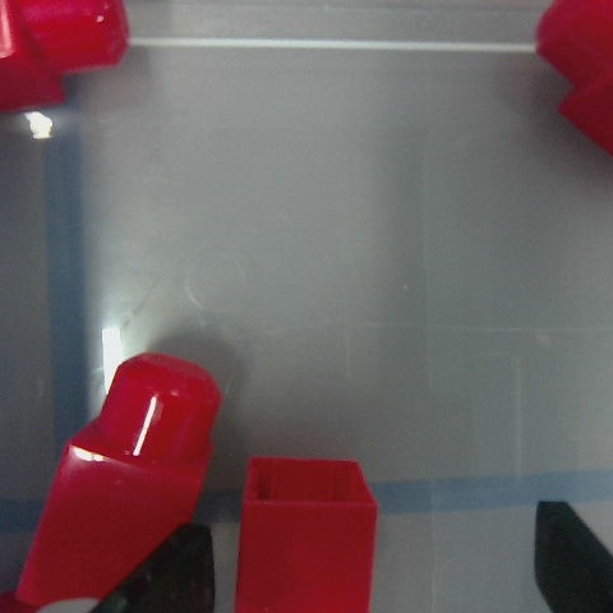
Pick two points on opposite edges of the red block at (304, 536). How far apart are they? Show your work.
True size ~ 3.1 cm
Opposite edges: (240, 534), (376, 540)
Size in pixels = sqrt((376 - 240)**2 + (540 - 534)**2) = 136 px
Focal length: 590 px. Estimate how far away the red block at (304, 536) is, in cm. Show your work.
Depth = focal length * true size / size in pixels = 590 * 3.1 / 136 = 13.4 cm
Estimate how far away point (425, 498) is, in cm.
17.8
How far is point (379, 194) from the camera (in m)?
0.17
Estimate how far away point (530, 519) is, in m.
0.18
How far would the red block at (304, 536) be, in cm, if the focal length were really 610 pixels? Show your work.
Depth = focal length * true size / size in pixels = 610 * 3.1 / 136 = 13.9 cm
